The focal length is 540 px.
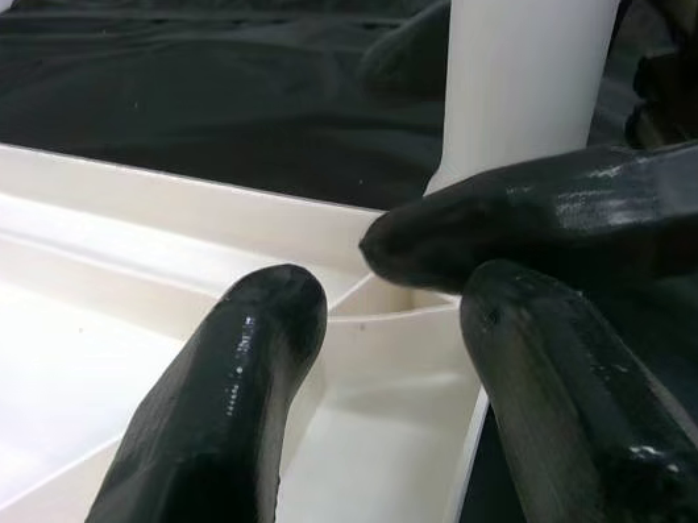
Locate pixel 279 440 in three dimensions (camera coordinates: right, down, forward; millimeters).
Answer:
(-9, 24, 74)

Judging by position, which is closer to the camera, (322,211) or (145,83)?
(322,211)

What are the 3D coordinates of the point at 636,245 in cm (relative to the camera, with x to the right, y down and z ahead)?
(4.5, -0.3, 8.5)

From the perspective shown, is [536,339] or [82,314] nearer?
[536,339]

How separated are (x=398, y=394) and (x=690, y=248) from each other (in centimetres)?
11.4

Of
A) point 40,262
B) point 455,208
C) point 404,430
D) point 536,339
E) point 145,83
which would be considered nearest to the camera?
point 536,339

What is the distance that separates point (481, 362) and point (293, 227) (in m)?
0.142

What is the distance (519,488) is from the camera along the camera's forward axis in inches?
2.96

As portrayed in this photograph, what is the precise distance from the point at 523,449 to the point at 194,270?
0.186 metres

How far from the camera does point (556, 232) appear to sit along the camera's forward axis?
89 mm

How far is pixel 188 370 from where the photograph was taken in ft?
0.217

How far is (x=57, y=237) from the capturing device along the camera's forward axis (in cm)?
26.1

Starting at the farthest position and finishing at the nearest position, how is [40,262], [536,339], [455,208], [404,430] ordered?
[40,262], [404,430], [455,208], [536,339]

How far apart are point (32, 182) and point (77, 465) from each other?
17.2cm

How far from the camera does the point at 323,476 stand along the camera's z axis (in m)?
0.167

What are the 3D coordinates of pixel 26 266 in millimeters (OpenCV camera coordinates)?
(-150, 2, 249)

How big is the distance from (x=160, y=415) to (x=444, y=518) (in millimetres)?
110

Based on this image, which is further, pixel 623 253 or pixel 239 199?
pixel 239 199

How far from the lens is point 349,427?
0.579ft

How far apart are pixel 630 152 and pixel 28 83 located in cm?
50.1

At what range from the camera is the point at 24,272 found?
9.84 inches

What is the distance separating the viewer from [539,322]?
0.071 meters

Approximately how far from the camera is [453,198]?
0.335 feet
